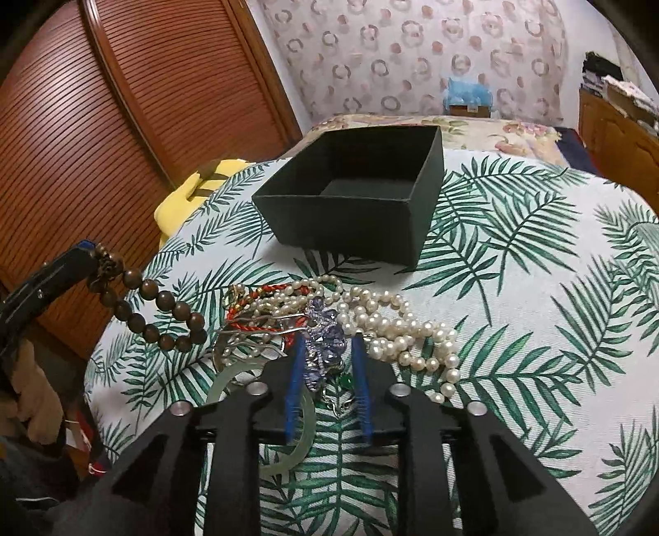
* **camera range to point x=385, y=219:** 0.145 m.
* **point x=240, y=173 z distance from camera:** 0.420 m.
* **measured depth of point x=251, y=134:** 1.040 m.
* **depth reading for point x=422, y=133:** 0.194 m.
